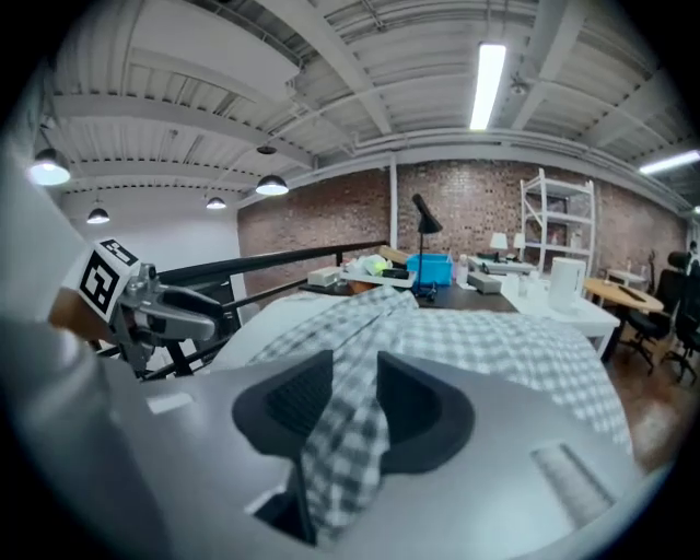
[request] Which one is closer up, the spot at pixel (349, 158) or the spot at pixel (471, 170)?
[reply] The spot at pixel (471, 170)
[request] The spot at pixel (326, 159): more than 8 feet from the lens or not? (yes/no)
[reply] Yes
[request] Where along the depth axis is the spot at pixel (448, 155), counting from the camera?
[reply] 7.1 feet
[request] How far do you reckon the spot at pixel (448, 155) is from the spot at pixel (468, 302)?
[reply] 9.1 feet
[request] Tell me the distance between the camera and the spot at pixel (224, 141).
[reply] 7.0 feet
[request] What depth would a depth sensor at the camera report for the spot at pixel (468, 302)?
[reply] 2.2 feet
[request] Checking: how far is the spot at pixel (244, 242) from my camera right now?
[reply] 18.1 feet
